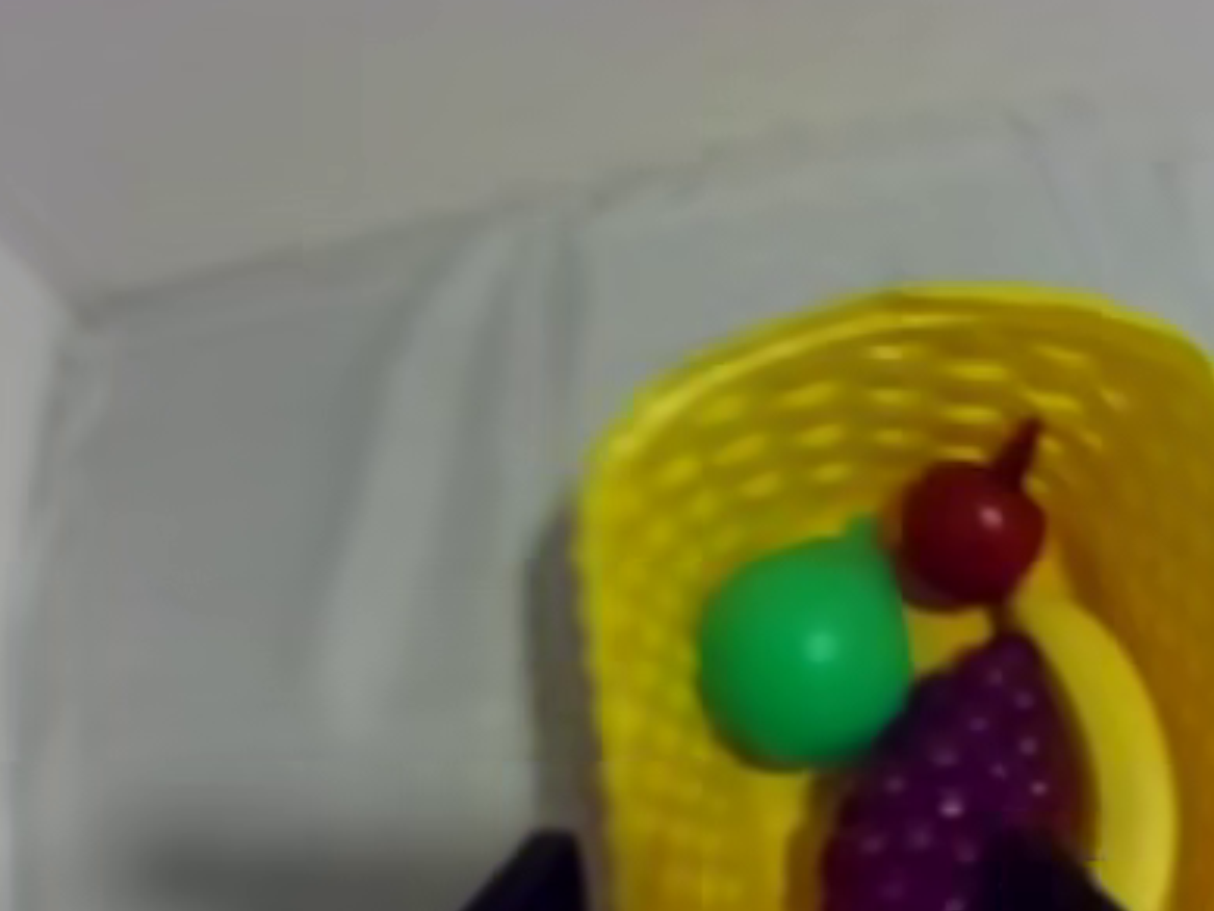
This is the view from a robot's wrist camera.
What would you say the width of the green pear is (cm)?
6.9 centimetres

What's the camera depth reading for the small red fruit (cm)?
39.2 centimetres

Report the depth value at the green pear. In cm, please.
36.6 centimetres

